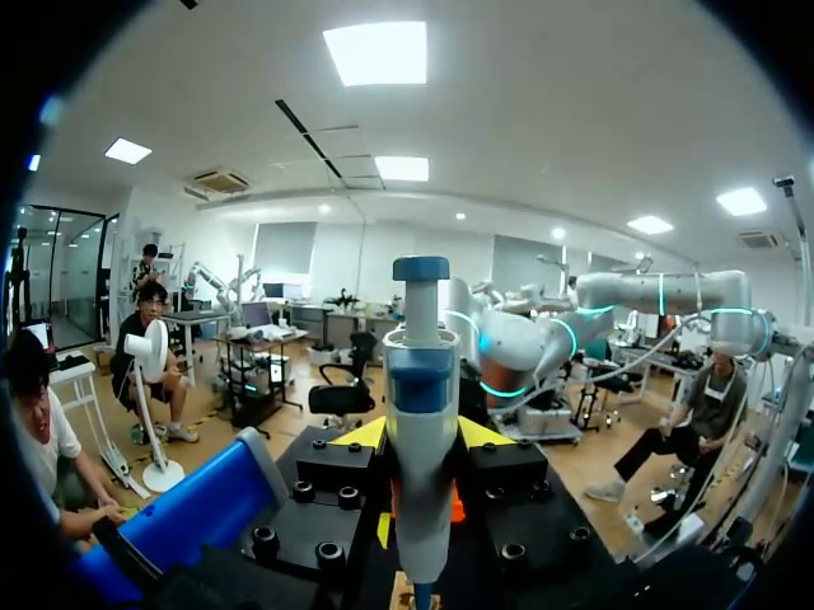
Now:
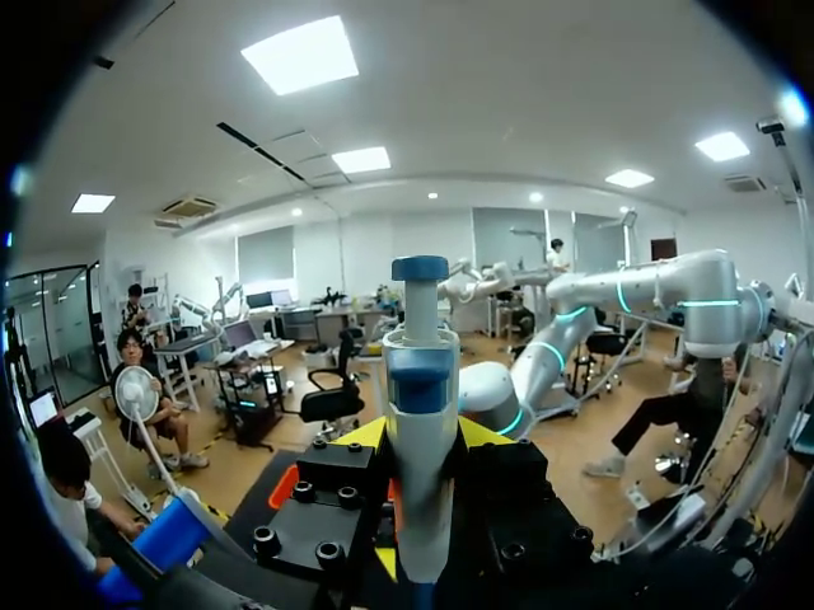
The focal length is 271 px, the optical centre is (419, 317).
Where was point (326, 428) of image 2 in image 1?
[328, 424]
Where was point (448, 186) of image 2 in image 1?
[476, 209]
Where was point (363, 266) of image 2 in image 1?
[379, 274]
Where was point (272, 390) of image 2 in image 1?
[276, 379]
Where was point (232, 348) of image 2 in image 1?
[246, 326]
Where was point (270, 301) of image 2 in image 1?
[280, 293]
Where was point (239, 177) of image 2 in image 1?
[279, 161]
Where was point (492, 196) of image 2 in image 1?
[517, 225]
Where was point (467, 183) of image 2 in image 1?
[496, 209]
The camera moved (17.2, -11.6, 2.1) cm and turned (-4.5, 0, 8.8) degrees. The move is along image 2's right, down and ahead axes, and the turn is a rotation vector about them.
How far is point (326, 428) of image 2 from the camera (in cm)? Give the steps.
Same point in image 1: (328, 424)
Lens distortion: too large to triangulate
Depth by eye ≈ 205.2 cm
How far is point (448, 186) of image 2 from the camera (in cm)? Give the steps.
Same point in image 1: (476, 209)
Lens distortion: too large to triangulate
Depth by eye ≈ 362.1 cm
